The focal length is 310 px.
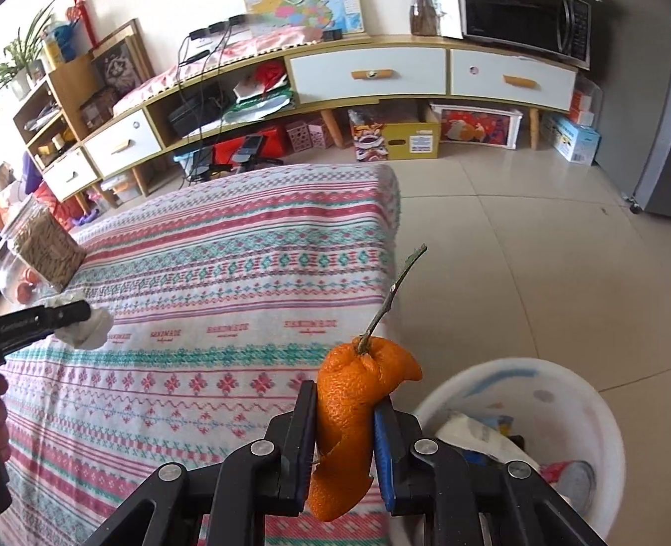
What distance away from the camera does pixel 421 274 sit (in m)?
0.649

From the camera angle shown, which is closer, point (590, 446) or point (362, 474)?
point (362, 474)

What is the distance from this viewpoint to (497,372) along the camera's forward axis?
7.62 inches

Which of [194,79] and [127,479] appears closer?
[127,479]

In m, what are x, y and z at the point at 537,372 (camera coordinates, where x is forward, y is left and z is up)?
(0.186, -0.152, -0.070)

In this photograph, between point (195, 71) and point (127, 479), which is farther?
point (195, 71)

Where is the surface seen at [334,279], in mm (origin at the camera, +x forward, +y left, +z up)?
(262, 1, -5)

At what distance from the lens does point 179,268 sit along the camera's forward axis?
303 mm

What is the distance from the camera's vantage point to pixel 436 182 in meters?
0.856

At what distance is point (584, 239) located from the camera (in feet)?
2.109

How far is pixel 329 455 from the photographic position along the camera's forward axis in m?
0.087

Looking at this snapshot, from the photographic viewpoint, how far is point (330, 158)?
1.025m

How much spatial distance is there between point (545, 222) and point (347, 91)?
2.307 feet

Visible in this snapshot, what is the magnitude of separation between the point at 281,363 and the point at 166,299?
152mm

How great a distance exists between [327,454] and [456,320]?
0.534 metres

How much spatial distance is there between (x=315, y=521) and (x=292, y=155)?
3.709 ft

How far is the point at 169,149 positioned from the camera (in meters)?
0.988
